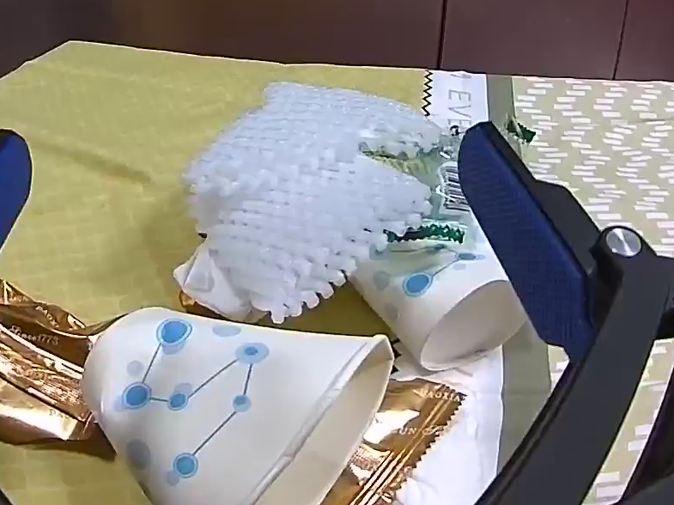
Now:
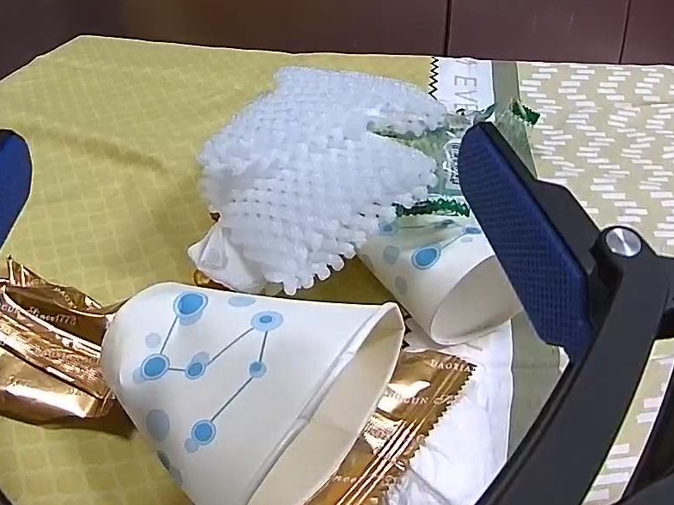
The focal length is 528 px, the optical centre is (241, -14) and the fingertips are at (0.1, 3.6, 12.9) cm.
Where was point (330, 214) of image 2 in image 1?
[321, 241]
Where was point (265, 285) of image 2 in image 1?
[252, 312]
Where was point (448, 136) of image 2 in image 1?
[442, 157]
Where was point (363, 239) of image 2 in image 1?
[353, 266]
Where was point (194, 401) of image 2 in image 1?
[176, 433]
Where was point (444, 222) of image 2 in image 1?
[436, 247]
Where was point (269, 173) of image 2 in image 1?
[257, 194]
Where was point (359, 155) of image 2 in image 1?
[351, 179]
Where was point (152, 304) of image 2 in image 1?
[134, 331]
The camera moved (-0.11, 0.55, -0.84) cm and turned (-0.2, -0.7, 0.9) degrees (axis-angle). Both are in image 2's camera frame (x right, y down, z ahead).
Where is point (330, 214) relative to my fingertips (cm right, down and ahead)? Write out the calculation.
Same point in image 1: (321, 241)
Lens distortion: too large to triangulate
Estimated depth ≈ 17.8 cm
Right of the camera ≈ 3.3 cm
Down from the camera ≈ 8.3 cm
Offset = (right, down, depth) − fingertips = (3.3, 8.3, 17.8) − (0.1, 3.6, 12.9) = (3.2, 4.7, 4.9) cm
Would closing now pinch that exact spot? no
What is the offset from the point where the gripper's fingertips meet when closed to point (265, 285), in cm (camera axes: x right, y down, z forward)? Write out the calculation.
Same point in image 1: (252, 312)
Lens distortion: too large to triangulate
Estimated depth ≈ 18.4 cm
Right of the camera ≈ 1.0 cm
Down from the camera ≈ 11.8 cm
Offset = (right, down, depth) − fingertips = (1.0, 11.8, 18.4) − (0.1, 3.6, 12.9) = (0.9, 8.2, 5.5) cm
Would closing now pinch that exact spot? no
